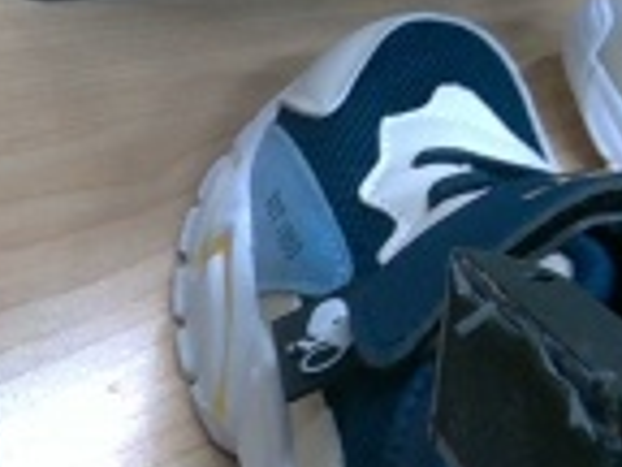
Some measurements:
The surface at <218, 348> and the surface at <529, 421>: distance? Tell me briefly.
Straight line: 11.3 cm.

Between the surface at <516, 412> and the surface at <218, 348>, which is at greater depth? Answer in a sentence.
It's the surface at <218, 348>.

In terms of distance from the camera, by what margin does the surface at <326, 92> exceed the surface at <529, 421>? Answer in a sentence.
I'd say 12.9 cm.

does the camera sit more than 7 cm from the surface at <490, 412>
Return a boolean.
True

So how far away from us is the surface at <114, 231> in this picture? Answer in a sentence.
The camera is 22.0 cm from the surface at <114, 231>.

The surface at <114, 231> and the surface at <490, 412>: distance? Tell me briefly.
Best guess: 14.0 cm.

